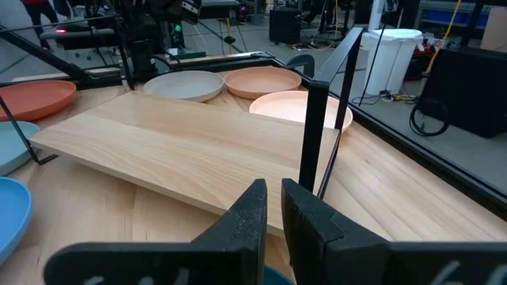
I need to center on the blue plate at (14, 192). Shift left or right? left
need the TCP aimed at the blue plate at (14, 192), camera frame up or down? down
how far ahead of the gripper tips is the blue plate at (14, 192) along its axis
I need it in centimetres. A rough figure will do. approximately 16 centimetres
